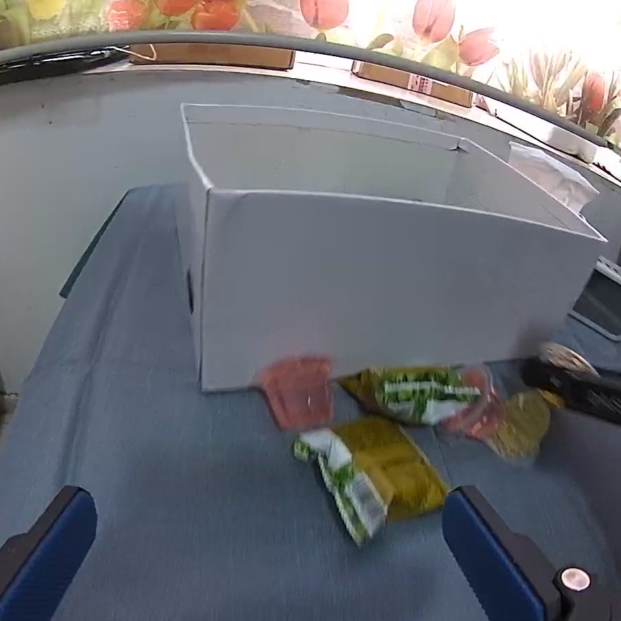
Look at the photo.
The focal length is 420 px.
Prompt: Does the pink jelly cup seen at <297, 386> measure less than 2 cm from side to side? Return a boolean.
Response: false

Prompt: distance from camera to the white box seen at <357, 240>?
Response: 18.8 cm

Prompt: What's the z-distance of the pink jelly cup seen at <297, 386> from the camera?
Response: 21.9 cm

